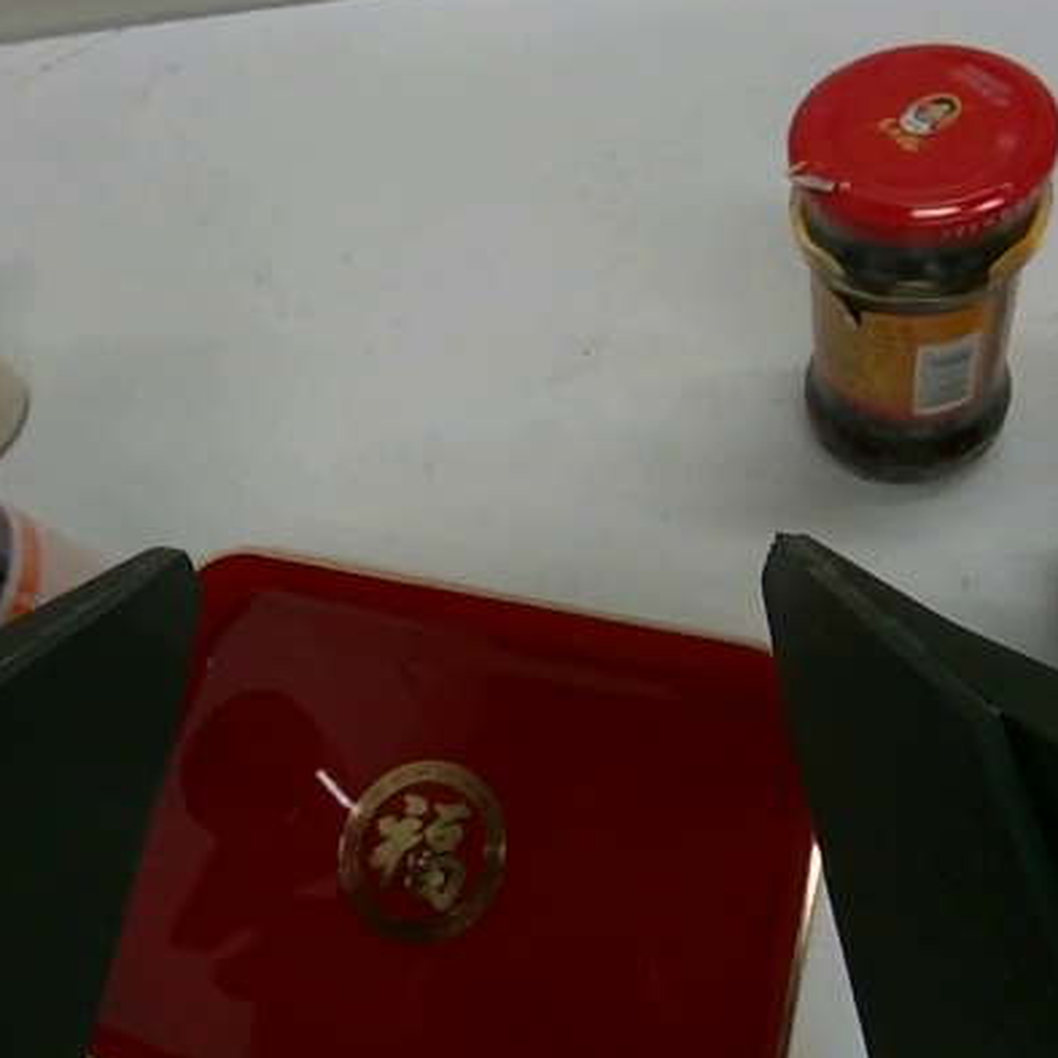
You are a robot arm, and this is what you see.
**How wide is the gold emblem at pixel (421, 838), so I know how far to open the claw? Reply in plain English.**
The gold emblem at pixel (421, 838) has a width of 5.4 centimetres.

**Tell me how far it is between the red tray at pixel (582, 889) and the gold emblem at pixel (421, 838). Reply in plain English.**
Measured point to point, the red tray at pixel (582, 889) and the gold emblem at pixel (421, 838) are 5.5 centimetres apart.

